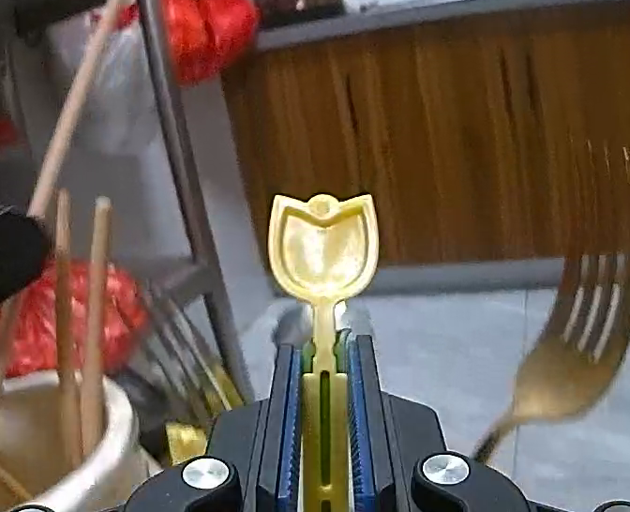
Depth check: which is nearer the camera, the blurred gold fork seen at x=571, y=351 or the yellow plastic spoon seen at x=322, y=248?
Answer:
That's the blurred gold fork.
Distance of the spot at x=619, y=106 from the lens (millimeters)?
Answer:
It's about 1225 millimeters away.
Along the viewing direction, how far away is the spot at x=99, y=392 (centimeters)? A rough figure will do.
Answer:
I'd say 15 centimeters.
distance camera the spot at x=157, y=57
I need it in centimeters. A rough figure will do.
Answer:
The camera is 72 centimeters from the spot at x=157, y=57.
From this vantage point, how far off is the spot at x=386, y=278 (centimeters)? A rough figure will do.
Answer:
Its depth is about 163 centimeters.
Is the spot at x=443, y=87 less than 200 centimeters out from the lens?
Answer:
Yes.
